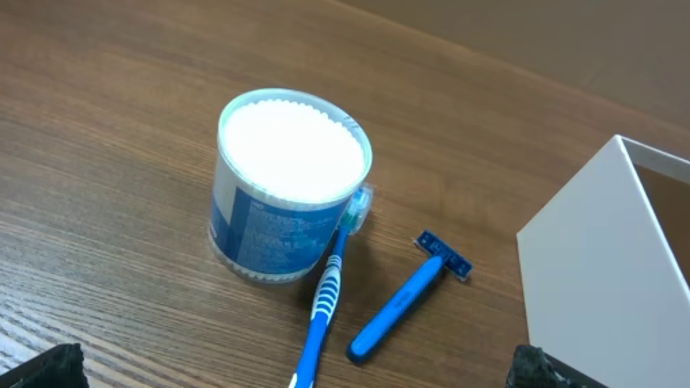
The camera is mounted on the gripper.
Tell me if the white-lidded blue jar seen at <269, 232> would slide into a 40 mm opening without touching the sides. nope
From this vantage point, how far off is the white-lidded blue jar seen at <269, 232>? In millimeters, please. 226
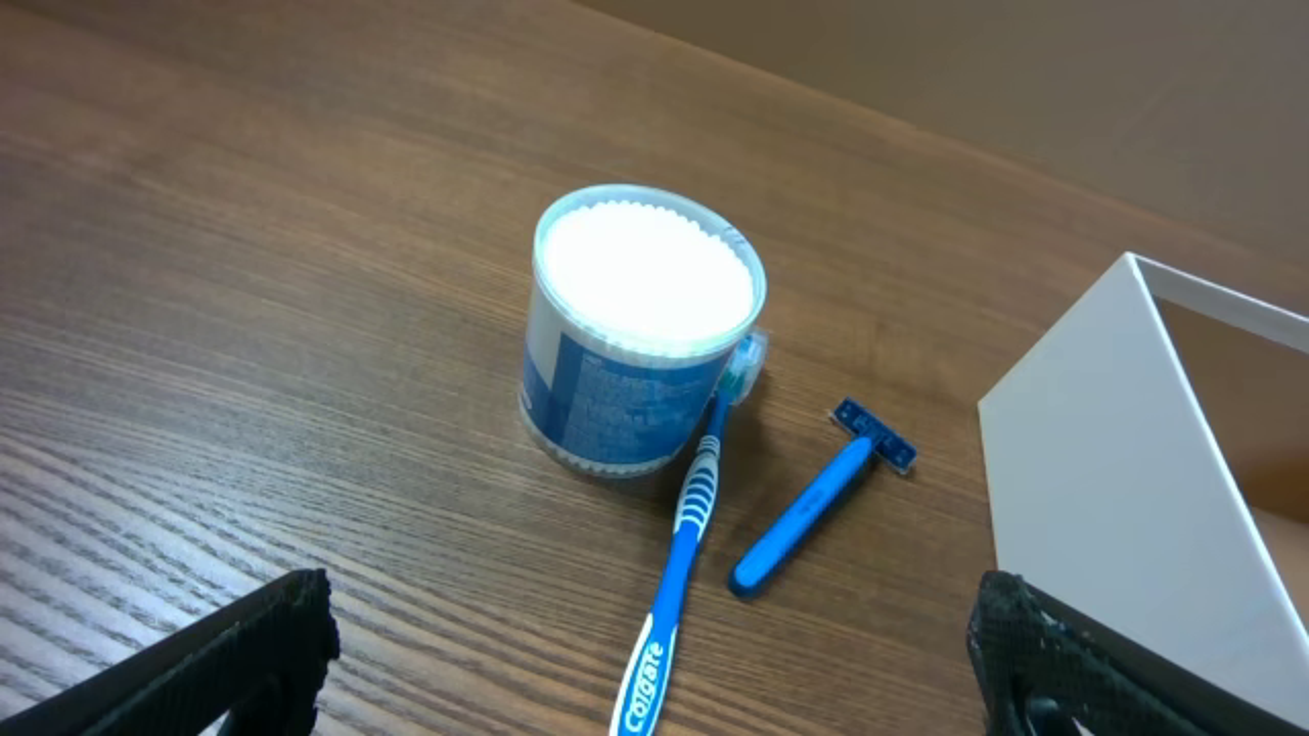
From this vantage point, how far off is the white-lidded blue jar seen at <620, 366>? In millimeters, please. 213
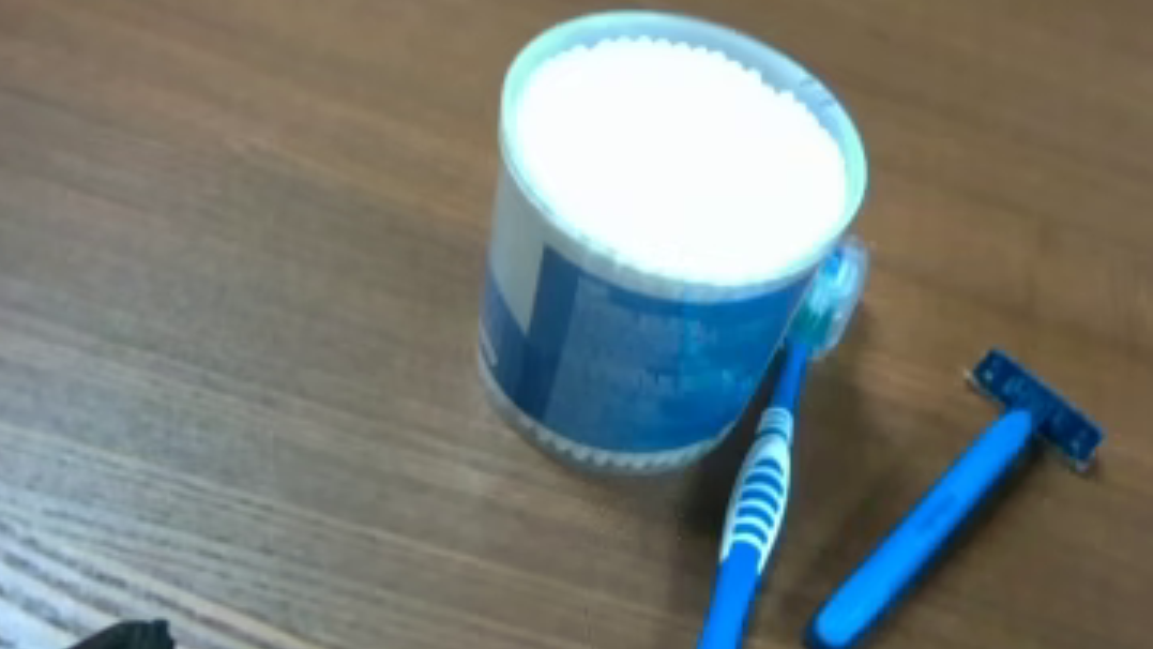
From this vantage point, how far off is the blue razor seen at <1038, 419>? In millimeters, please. 298
